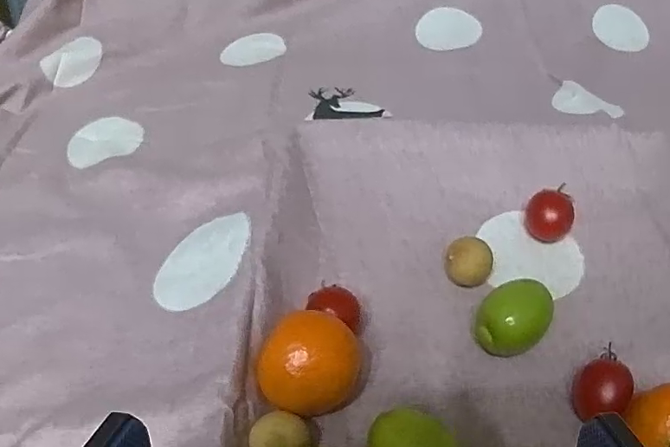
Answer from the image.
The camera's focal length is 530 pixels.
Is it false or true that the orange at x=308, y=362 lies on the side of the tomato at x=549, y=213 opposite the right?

true

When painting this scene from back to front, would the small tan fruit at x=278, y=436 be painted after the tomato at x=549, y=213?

yes

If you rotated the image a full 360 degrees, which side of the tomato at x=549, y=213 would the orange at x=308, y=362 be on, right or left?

left

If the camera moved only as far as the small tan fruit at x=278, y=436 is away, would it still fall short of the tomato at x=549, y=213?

yes

